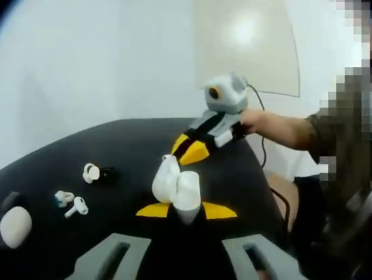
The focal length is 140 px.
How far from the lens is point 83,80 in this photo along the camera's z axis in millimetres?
512

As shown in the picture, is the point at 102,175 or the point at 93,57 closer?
the point at 102,175

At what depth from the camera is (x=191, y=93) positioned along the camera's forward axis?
0.677 meters

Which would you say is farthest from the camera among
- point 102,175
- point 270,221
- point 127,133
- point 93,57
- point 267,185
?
point 93,57

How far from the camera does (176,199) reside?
10.4cm

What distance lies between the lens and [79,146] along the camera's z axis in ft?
1.056

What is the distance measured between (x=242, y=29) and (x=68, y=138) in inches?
37.47

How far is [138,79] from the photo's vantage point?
0.702m

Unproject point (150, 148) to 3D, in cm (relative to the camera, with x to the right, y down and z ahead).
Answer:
(-7.7, 1.9, 29.7)

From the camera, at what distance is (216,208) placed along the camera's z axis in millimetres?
95

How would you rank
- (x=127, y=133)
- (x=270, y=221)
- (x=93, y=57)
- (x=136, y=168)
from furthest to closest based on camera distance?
1. (x=93, y=57)
2. (x=127, y=133)
3. (x=136, y=168)
4. (x=270, y=221)

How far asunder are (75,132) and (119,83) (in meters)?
0.389

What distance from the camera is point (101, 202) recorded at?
5.04 inches

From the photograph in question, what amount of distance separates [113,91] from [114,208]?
79.9 centimetres

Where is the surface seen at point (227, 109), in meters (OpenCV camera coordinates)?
(0.077, -0.055, 0.247)

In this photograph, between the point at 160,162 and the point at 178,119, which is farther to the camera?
the point at 178,119

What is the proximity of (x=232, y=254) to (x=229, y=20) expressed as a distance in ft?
2.734

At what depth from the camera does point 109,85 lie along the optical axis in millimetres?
698

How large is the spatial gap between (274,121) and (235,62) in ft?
1.502

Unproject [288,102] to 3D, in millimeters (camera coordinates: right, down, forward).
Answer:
(542, -193, 576)

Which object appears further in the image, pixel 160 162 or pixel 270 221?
pixel 160 162

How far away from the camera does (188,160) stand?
0.222m

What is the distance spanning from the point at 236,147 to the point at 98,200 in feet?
0.877
